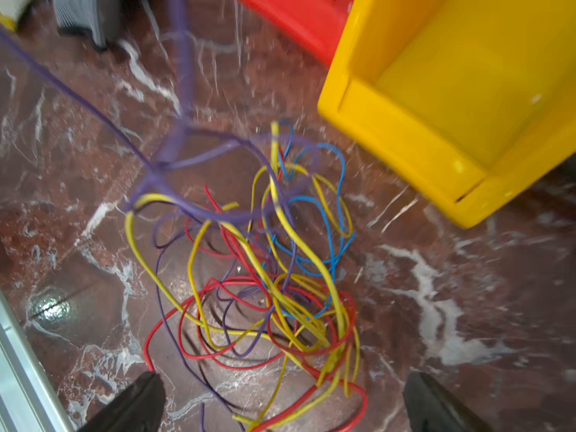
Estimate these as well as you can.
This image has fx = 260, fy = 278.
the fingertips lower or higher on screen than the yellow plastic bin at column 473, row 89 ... lower
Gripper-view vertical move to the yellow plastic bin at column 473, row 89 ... up
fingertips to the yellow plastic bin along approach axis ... 148mm
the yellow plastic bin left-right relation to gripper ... right
